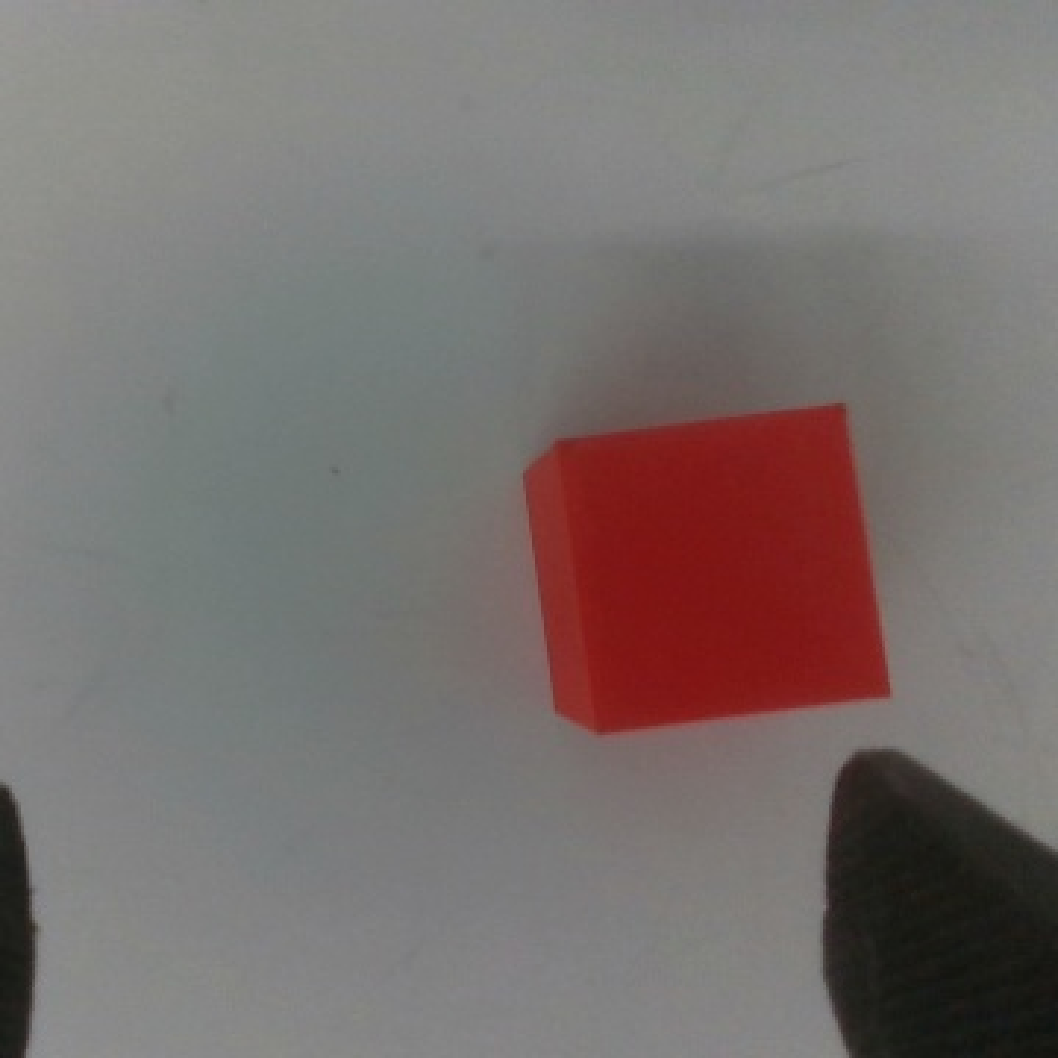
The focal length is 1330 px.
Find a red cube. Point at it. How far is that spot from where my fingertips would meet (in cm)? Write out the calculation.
Where the fingertips would meet: pixel (455, 855), depth: about 11.9 cm
Red cube: pixel (697, 518), depth: about 22.2 cm
Ahead = object depth - fingertip depth = 22.2 - 11.9 = 10.3 cm
Right of the fingertips: about 4.4 cm
Down from the fingertips: about -3.1 cm
Total distance = sqrt(ahead^2 + right^2 + down^2) = sqrt(10.3^2 + 4.4^2 + (-3.1)^2) = 11.6 cm
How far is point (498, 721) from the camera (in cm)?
27.3
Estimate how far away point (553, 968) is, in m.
0.268
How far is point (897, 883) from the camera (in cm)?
10.4
